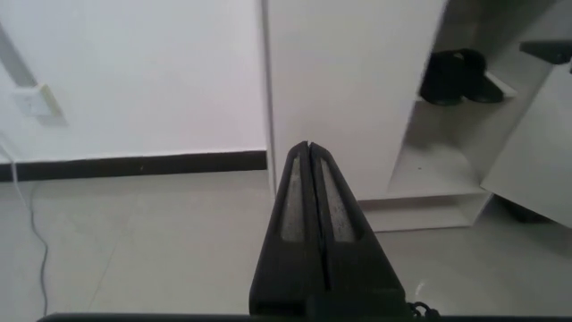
Pixel (419, 19) appears at a camera distance of 37.6 centimetres.
Measured from the camera, pixel (91, 75) is 63.2 centimetres away.
By my estimate, pixel (120, 40) is 59.4 centimetres from the camera.
The 3D distance between pixel (91, 75) and pixel (410, 185) comes to 73.6 centimetres.
